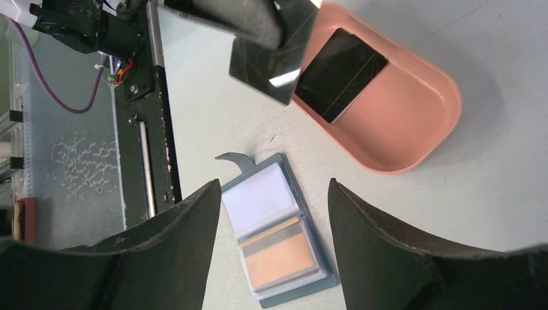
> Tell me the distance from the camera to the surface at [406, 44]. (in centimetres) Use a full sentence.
The camera's distance to the surface at [406, 44] comes out to 27.8 centimetres.
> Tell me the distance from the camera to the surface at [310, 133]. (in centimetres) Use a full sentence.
The camera's distance to the surface at [310, 133] comes out to 32.1 centimetres.
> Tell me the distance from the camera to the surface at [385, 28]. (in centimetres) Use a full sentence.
The camera's distance to the surface at [385, 28] comes out to 28.9 centimetres.
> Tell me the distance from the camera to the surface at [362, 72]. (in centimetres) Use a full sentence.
The camera's distance to the surface at [362, 72] comes out to 29.1 centimetres.
